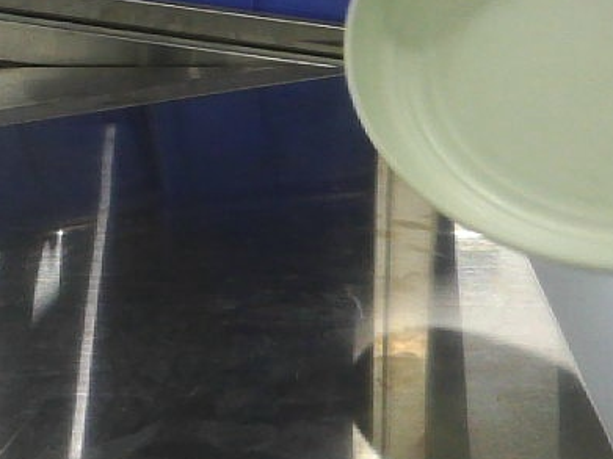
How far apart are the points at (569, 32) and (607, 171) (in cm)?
6.9
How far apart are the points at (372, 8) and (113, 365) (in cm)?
19.0
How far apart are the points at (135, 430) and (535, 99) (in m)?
0.198
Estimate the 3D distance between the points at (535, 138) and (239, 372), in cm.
14.8
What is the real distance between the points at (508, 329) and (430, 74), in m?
0.115
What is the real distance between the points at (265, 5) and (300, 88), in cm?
9.3
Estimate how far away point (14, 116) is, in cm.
83.0
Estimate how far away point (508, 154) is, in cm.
29.7
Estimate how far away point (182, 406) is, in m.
0.290
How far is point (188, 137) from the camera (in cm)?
86.5
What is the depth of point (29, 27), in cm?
76.5
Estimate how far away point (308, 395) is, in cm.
29.5
